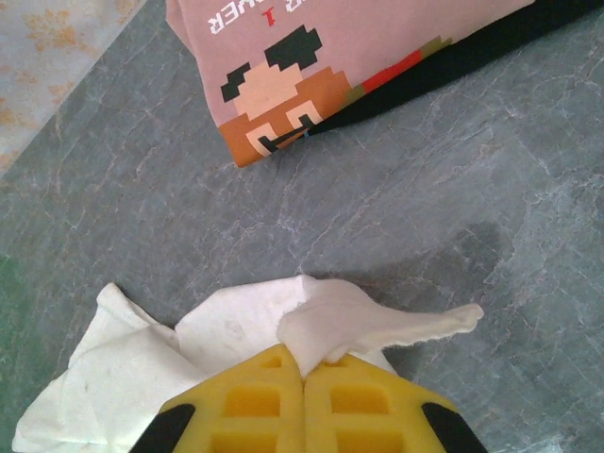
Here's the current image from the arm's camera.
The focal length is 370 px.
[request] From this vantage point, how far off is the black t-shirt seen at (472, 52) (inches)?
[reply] 9.9 inches
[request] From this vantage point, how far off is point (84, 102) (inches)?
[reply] 17.1 inches
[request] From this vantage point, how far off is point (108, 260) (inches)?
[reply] 16.0 inches
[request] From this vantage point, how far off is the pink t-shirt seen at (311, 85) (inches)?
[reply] 9.8 inches
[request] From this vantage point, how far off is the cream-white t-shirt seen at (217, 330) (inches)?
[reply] 12.8 inches
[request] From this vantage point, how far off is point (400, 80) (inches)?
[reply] 10.7 inches
